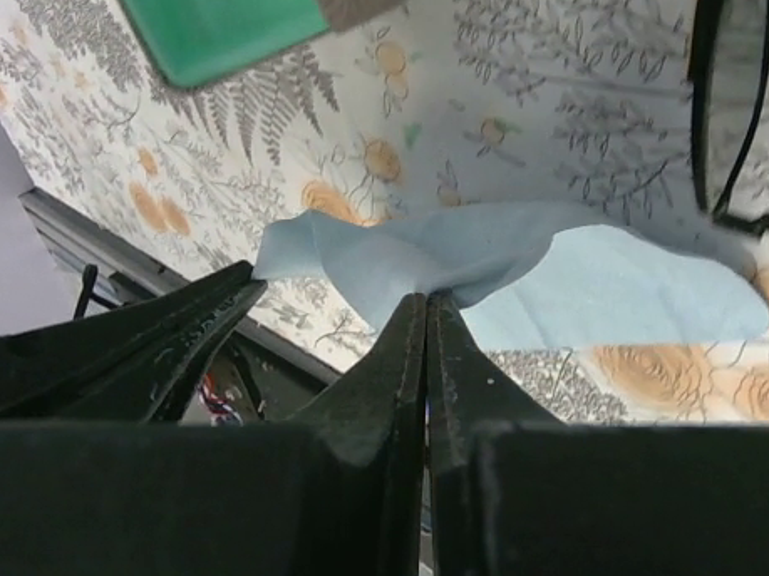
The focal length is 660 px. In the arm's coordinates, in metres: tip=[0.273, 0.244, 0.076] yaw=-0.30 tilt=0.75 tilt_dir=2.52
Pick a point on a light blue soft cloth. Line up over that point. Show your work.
Light blue soft cloth: pixel (605, 278)
Spot straight below the gripper: (580, 185)
Gap right in the image ≈ 0.014 m
Gap up in the image ≈ -0.027 m
Image right, in the arm's axes = (cos(yaw), sin(yaw)) = (cos(-0.30), sin(-0.30)) = (0.955, -0.296)
Image up, in the arm's axes = (-sin(yaw), cos(yaw)) = (0.296, 0.955)
Move = gap right · image right + gap up · image up = 0.014 · (0.955, -0.296) + (-0.027) · (0.296, 0.955) = (0.005, -0.030) m
New position = tip + move = (0.273, 0.244) + (0.005, -0.030) = (0.278, 0.214) m
Distance to move = √(0.005² + (-0.030)²) = 0.030 m
Lined up already (within 0.02 m)? 0.030 ≥ 0.02, so no
